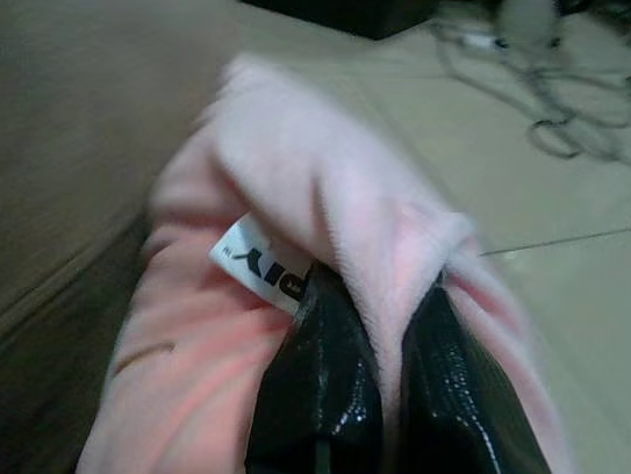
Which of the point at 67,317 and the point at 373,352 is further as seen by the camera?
the point at 67,317

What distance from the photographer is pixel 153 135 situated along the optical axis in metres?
0.189

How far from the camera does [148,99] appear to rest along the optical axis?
191 mm

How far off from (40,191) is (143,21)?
0.321 feet

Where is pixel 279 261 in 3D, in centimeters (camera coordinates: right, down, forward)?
(-0.9, 0.6, 11.4)

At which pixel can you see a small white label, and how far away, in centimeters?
[260, 264], 11.6 centimeters

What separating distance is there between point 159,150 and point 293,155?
89mm

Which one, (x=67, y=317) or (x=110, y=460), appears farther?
(x=67, y=317)

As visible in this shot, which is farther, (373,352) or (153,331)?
(153,331)

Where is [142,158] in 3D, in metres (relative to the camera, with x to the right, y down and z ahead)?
(-0.066, -0.030, 0.182)

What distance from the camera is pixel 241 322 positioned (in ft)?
0.365

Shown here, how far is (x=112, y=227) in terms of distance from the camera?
168 mm

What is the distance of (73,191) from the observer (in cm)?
15.7

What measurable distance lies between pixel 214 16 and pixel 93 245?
163mm

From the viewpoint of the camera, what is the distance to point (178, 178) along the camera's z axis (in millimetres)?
172

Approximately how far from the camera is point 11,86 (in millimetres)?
151

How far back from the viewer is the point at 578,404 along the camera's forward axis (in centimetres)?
63.1

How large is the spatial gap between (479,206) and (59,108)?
2.633ft
